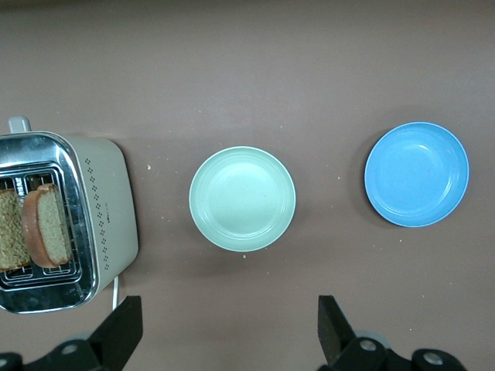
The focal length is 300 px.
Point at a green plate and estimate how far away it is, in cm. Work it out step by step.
Location: (243, 191)
Edge pixels: (189, 199), (295, 199)
Size in pixels = 295 - 189 = 106 px
Real size ≈ 19.7 cm
Depth = focal length × real size / size in pixels = 300 × 19.7 / 106 = 55.8 cm
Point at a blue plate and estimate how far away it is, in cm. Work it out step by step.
Location: (416, 173)
Edge pixels: (364, 174), (468, 174)
Size in pixels = 468 - 364 = 104 px
Real size ≈ 19.5 cm
Depth = focal length × real size / size in pixels = 300 × 19.5 / 104 = 56.2 cm
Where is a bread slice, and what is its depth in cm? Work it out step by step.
Location: (43, 216)
Edge pixels: (38, 186), (52, 267)
Size in pixels = √((52 - 38)² + (267 - 186)²) = 82 px
Real size ≈ 10.4 cm
Depth = focal length × real size / size in pixels = 300 × 10.4 / 82 = 38.0 cm
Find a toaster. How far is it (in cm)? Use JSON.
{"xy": [87, 166], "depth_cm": 42.5}
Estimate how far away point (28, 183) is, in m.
0.400
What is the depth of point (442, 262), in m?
0.601
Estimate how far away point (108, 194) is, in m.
0.474
